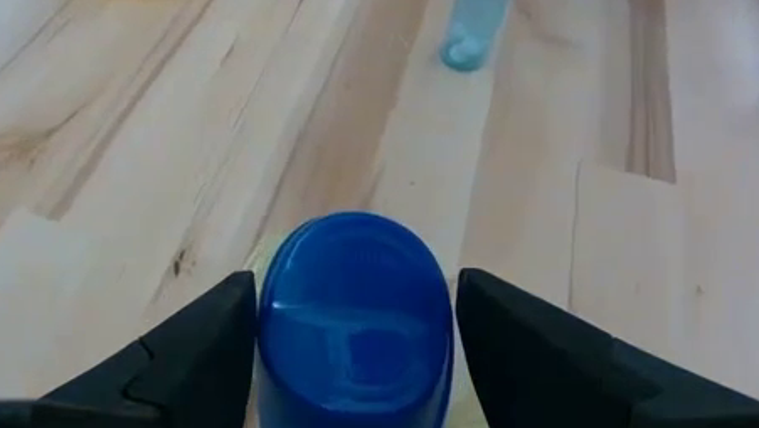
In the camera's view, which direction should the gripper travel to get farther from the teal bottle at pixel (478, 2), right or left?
left

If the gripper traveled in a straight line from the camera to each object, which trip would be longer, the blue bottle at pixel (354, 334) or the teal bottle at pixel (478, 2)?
the teal bottle

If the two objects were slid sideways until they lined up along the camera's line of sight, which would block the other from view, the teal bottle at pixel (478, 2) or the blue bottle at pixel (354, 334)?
the blue bottle

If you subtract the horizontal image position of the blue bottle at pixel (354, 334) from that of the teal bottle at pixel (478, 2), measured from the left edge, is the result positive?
yes

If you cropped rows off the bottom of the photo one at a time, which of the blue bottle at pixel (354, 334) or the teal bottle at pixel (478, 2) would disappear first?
the blue bottle

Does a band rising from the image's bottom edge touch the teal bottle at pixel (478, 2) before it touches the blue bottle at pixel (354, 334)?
no

